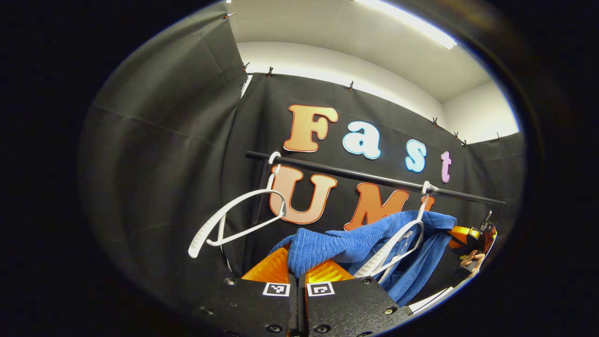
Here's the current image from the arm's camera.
[request] How far is the black rail located at [375, 178] located from point [416, 207]?
[reply] Around 31 in
[request] I'm trying to tell which is farther from the camera, the black rail located at [375, 178] or point [416, 207].
[reply] Point [416, 207]
[request] Depth to point [399, 91], please.
[reply] Around 47 in
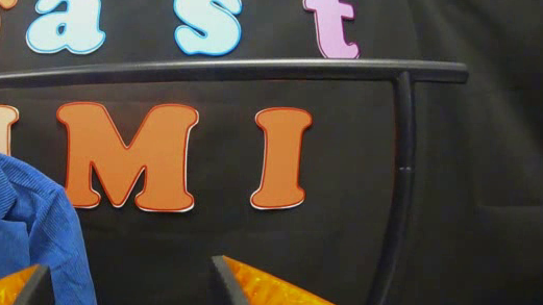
[request] How far is point [383, 132] located from point [344, 144]?
[reply] Around 7 in
[request] I'm trying to tell which is farther from the camera, point [383, 132] or point [95, 150].
[reply] Point [383, 132]
[request] Depth to point [129, 296], please.
[reply] Around 33 in
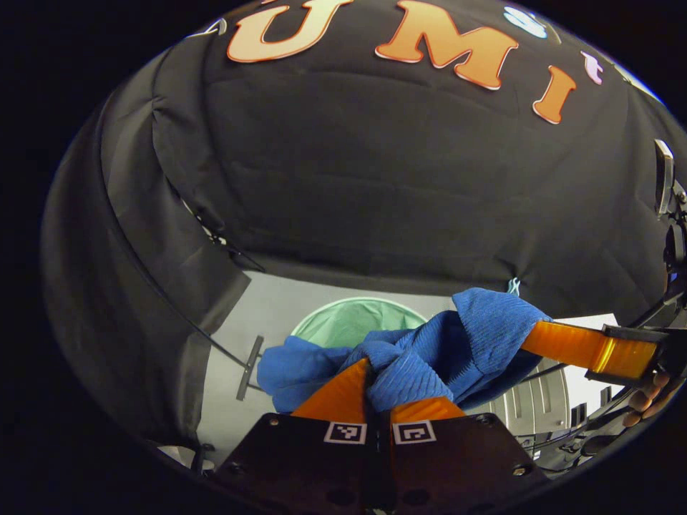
[request] How far is point [378, 277] located from point [401, 212]?
[reply] Around 16 in
[request] I'm trying to tell which is farther from the camera, point [378, 277] or point [364, 403].
[reply] Point [378, 277]
[request] Depth to point [346, 320], please.
[reply] Around 22 in
